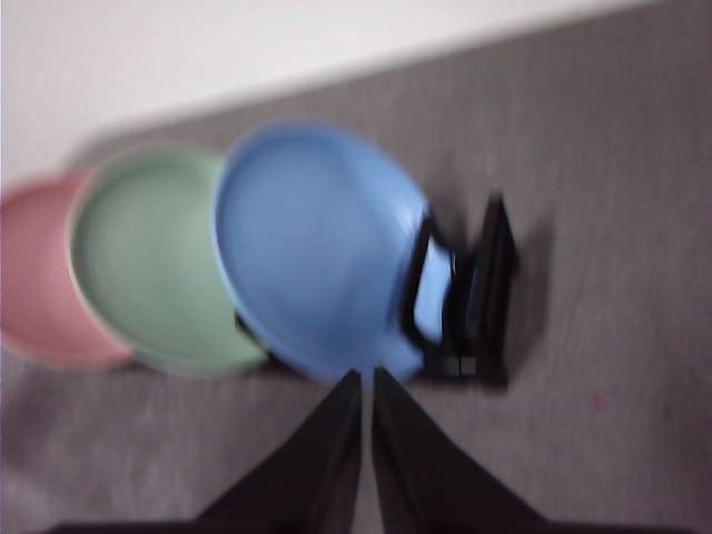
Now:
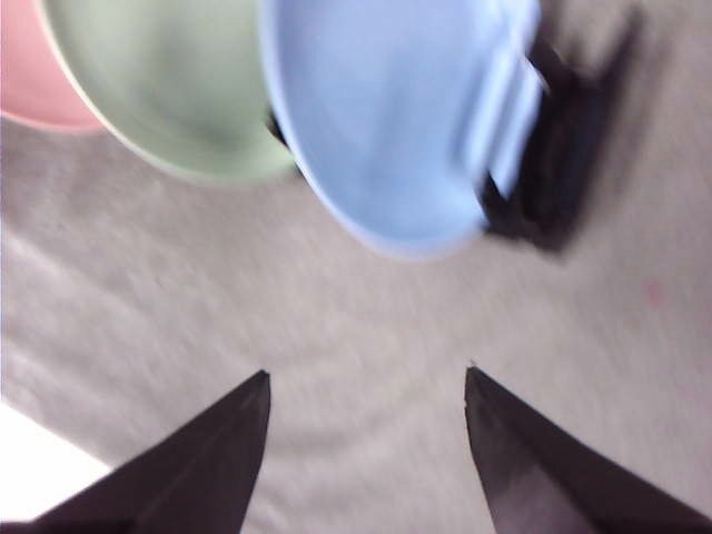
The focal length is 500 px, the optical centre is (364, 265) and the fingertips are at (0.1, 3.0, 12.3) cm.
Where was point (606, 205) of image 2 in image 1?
[533, 341]
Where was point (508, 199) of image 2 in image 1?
[439, 343]
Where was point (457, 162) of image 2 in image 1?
[391, 322]
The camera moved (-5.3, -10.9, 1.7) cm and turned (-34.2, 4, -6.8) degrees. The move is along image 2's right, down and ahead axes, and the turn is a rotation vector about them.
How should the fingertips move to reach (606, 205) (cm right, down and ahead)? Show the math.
In image 1: (533, 341)
Lens distortion: small
Corrected for the turn = (533, 341) rotated by (34.2, -4, 6.8) degrees = (514, 48)
Parallax in y = 48 − 205 = -157 px
Pixels from centre = 48 − 265 = -217 px
Depth = (focal length × move down − pixels from centre × move ahead) / parallax = (500 × (-10.9) − (-217) × 1.7) / (-157) = (-5450 − (-368.9)) / (-157) = -5081.1 / (-157) = 32.4 cm
Right of the camera ≈ 15.5 cm
Down from the camera ≈ -3.9 cm
From the fingertips = (right, down, depth) − fingertips = (15.5, -3.9, 32.4) − (0.1, 3.0, 12.3) = (15.4, -6.9, 20.1) cm
Between the fingers? no
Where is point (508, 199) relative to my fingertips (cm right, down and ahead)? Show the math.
In image 1: (439, 343)
Lens distortion: small
Corrected for the turn = (439, 343) rotated by (34.2, -4, 6.8) degrees = (416, 37)
Parallax in y = 37 − 199 = -162 px
Pixels from centre = 37 − 265 = -228 px
Depth = (focal length × move down − pixels from centre × move ahead) / parallax = (500 × (-10.9) − (-228) × 1.7) / (-162) = (-5450 − (-387.6)) / (-162) = -5062.4 / (-162) = 31.2 cm
Right of the camera = (x − centre x) × depth / focal length = (508 − 364) × 31.2 / 500 = 9.0 cm
Down from the camera = (y − centre y) × depth / focal length = (199 − 265) × 31.2 / 500 = -4.1 cm
From the fingertips = (right, down, depth) − fingertips = (9.0, -4.1, 31.2) − (0.1, 3.0, 12.3) = (8.9, -7.1, 18.9) cm
Between the fingers? no
